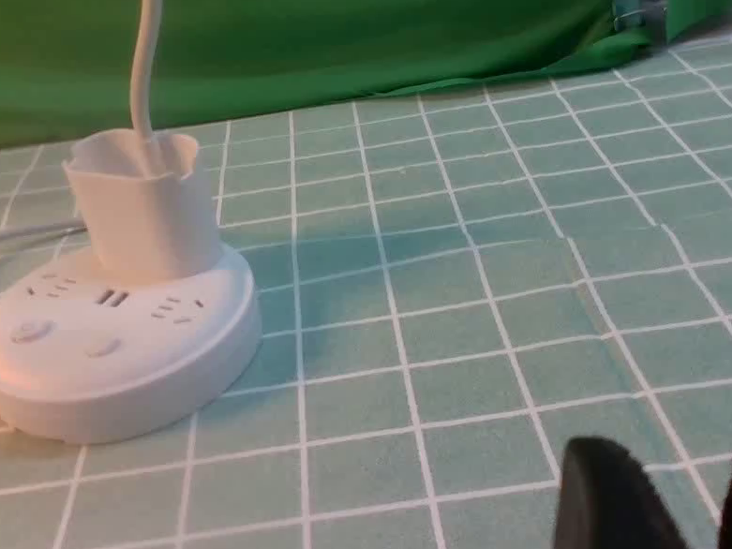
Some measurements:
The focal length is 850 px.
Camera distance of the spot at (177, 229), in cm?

40.1 cm

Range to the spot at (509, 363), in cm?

38.3 cm

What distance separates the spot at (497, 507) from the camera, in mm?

316 mm

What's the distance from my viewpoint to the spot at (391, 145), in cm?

58.6 cm

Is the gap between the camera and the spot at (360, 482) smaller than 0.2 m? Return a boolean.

false

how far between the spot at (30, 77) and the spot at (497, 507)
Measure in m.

0.501 m

